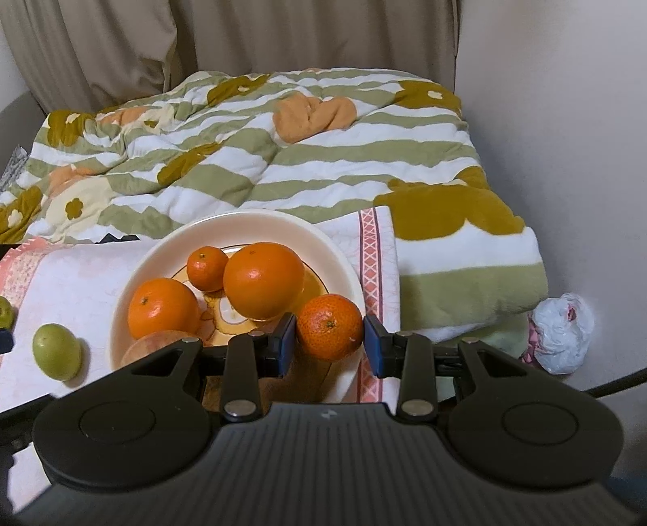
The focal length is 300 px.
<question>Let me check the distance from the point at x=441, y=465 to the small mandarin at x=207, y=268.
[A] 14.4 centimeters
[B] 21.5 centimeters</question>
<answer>B</answer>
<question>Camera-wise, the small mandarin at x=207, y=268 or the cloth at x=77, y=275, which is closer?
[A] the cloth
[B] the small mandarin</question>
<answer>B</answer>
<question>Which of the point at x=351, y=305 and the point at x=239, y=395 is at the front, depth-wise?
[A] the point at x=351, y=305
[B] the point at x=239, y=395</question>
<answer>B</answer>
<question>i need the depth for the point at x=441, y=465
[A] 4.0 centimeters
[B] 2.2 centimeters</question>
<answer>A</answer>
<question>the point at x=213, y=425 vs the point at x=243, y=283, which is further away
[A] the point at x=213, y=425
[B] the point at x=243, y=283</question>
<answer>B</answer>
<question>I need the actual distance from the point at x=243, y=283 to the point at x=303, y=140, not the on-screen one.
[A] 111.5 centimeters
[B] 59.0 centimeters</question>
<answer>B</answer>
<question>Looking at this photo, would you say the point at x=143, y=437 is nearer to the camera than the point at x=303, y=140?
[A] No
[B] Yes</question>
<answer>B</answer>
